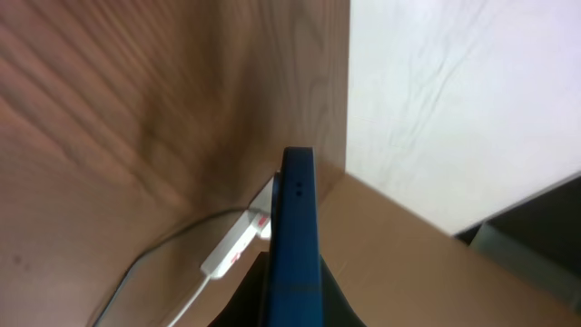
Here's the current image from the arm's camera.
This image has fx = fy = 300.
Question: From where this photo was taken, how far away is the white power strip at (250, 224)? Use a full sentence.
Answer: Seen from the camera, the white power strip at (250, 224) lies at a depth of 48 cm.

